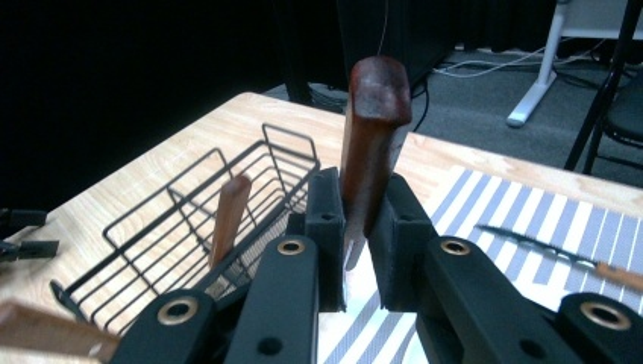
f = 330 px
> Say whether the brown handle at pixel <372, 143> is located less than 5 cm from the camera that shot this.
nope
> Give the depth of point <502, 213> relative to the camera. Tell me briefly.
Maybe 36.4 cm.
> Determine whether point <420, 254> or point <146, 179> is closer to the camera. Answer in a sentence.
I'd say point <420, 254>.
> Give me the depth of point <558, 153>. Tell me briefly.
About 126.3 cm from the camera.
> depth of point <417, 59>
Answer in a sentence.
I'd estimate 169.8 cm.
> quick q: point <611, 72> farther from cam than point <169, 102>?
nope
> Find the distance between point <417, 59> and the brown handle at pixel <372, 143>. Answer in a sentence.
It comes to 181.1 cm.
